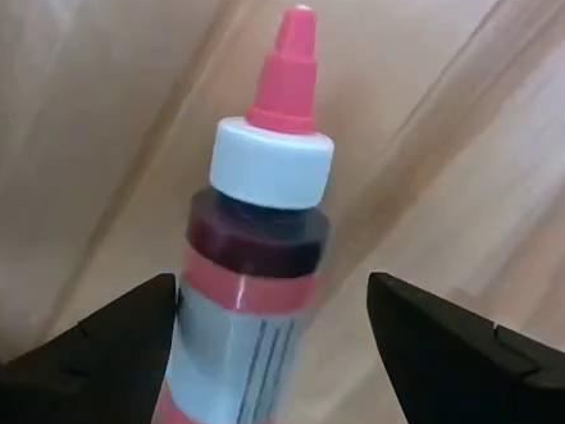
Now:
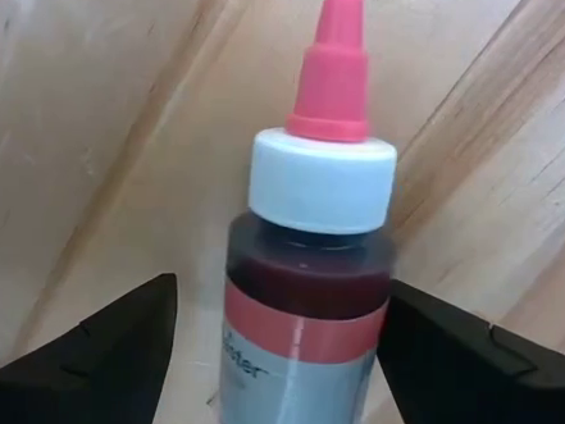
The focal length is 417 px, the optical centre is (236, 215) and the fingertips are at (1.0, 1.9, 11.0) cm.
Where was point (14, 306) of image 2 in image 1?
[51, 279]
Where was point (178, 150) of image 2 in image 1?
[191, 144]
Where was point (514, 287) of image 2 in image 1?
[490, 264]
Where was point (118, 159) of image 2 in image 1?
[141, 151]
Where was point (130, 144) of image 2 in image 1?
[150, 138]
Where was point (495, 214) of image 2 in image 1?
[470, 199]
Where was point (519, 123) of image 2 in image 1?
[490, 118]
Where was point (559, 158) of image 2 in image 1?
[527, 147]
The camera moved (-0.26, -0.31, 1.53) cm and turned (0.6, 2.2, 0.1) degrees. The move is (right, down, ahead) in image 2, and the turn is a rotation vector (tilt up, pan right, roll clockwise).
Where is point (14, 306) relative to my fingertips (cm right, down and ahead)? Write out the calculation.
In image 1: (51, 279)
Lens distortion: small
Corrected for the turn = (51, 279) rotated by (-0.6, -2.2, -0.1) degrees = (31, 285)
Disparity in y = 285 − 306 = -21 px
Pixels from centre = 285 − 215 = 70 px
Depth = (focal length × move down − pixels from centre × move ahead) ÷ disparity = (417 × (-0.31) − 70 × 1.53) ÷ (-21) = (-129.27 − 107.1) ÷ (-21) = -236.37 ÷ (-21) = 11.3 cm
Right of the camera = (x − centre x) × depth ÷ focal length = (14 − 236) × 11.3 ÷ 417 = -6.0 cm
Down from the camera = (y − centre y) × depth ÷ focal length = (306 − 215) × 11.3 ÷ 417 = 2.5 cm
Offset = (right, down, depth) − fingertips = (-6.0, 2.5, 11.3) − (1.0, 1.9, 11.0) = (-7.0, 0.6, 0.3) cm
Between the fingers? no
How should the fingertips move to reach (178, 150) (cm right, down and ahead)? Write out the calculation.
In image 1: (191, 144)
Lens distortion: small
Corrected for the turn = (191, 144) rotated by (-0.6, -2.2, -0.1) degrees = (175, 148)
Disparity in x = 175 − 178 = -3 px, too small to triangulate
Depth ≈ 9.6 cm
Right of the camera = (x − centre x) × depth ÷ focal length = (178 − 236) × 9.6 ÷ 417 = -1.3 cm
Down from the camera = (y − centre y) × depth ÷ focal length = (150 − 215) × 9.6 ÷ 417 = -1.5 cm
Offset = (right, down, depth) − fingertips = (-1.3, -1.5, 9.6) − (1.0, 1.9, 11.0) = (-2.3, -3.4, -1.4) cm
Between the fingers? no
